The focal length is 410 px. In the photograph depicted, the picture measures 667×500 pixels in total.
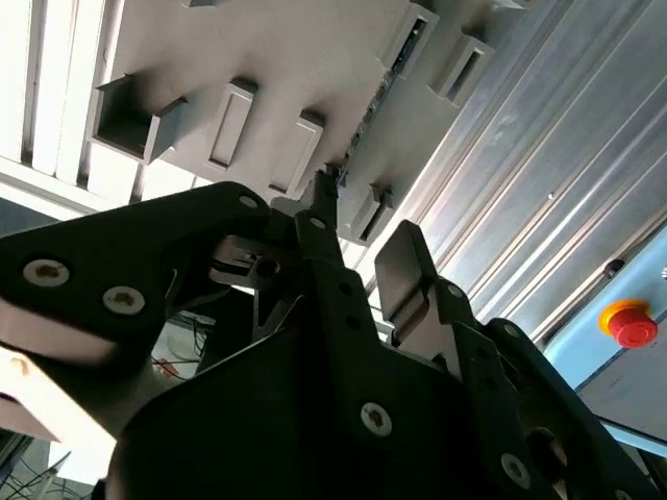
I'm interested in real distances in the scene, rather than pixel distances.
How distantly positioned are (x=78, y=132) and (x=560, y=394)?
321mm

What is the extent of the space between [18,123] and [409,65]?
268 mm

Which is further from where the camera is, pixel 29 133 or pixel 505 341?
pixel 29 133

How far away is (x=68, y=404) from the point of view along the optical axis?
63mm

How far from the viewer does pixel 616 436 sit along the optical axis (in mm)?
387

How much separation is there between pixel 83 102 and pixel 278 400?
0.29 m

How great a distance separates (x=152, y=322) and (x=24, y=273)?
2.1 centimetres

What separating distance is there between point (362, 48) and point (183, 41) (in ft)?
0.35

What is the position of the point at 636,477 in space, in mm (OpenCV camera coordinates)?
(64, 49, 86)

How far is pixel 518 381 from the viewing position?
10.9 centimetres

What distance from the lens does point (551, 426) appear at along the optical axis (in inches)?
3.85

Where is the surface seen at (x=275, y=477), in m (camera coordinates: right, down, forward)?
(-0.008, 0.033, 0.059)

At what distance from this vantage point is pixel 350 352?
0.08 m

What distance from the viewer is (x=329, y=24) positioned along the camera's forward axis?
239 mm

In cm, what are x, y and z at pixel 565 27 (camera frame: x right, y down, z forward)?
(13.8, -13.0, 24.1)

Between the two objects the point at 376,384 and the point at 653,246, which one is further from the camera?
the point at 653,246

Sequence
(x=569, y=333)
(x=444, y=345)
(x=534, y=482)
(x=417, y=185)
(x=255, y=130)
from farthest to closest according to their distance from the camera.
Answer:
(x=569, y=333) > (x=417, y=185) > (x=255, y=130) > (x=444, y=345) > (x=534, y=482)

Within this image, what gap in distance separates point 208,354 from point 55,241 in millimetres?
1111

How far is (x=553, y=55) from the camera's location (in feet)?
0.82

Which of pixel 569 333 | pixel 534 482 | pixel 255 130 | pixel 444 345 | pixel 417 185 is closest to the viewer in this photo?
pixel 534 482

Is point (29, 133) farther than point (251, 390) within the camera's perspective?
Yes

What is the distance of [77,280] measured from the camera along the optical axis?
69mm

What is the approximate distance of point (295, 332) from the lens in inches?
3.38
